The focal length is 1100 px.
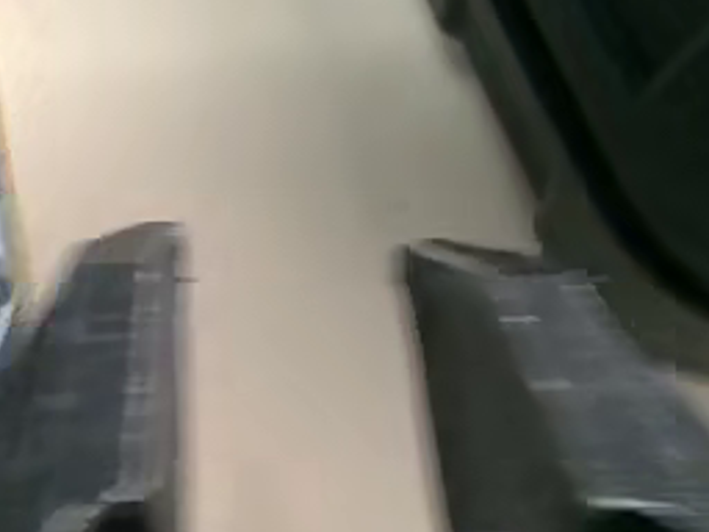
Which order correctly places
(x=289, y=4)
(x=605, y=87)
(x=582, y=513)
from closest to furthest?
(x=582, y=513), (x=605, y=87), (x=289, y=4)

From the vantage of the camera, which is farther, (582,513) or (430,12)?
(430,12)

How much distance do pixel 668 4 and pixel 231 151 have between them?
0.071 m

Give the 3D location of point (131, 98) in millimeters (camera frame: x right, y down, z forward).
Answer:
(-35, -26, 169)

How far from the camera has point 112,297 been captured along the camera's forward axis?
8.8cm

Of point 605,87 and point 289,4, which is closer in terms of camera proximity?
point 605,87

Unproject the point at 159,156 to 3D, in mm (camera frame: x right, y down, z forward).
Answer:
(-30, -17, 167)

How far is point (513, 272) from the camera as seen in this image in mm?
98

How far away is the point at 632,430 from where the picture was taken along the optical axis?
0.251 ft

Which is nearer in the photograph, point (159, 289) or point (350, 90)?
point (159, 289)

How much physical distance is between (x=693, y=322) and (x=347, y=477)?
0.049 m

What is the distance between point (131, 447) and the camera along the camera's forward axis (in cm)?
7.3

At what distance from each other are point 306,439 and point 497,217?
0.045 m

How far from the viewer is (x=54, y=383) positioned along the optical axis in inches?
3.05

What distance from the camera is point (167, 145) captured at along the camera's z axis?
16.8 centimetres

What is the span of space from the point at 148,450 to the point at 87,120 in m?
0.105

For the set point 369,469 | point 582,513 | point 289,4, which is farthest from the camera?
point 289,4

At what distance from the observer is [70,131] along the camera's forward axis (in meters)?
0.166

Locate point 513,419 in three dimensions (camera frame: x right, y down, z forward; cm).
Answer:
(1.1, 1.1, 8.1)

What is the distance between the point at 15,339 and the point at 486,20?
0.098 meters

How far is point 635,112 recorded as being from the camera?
12.9 centimetres

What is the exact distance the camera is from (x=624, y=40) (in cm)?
12.8

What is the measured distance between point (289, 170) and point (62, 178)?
0.035m
